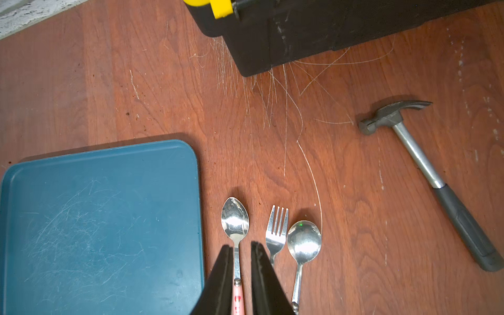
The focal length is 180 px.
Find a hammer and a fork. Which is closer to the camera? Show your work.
Hammer: at (387, 117), depth ≈ 18.5 cm
Fork: at (275, 234), depth ≈ 21.1 cm
Compare the depths: 18.5 < 21.1
Closer: hammer
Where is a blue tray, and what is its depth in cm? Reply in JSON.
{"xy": [102, 250], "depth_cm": 26.1}
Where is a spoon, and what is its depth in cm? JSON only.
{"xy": [303, 235], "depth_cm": 19.2}
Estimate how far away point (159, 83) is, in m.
0.27
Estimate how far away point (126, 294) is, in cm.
24.6
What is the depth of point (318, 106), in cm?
21.6
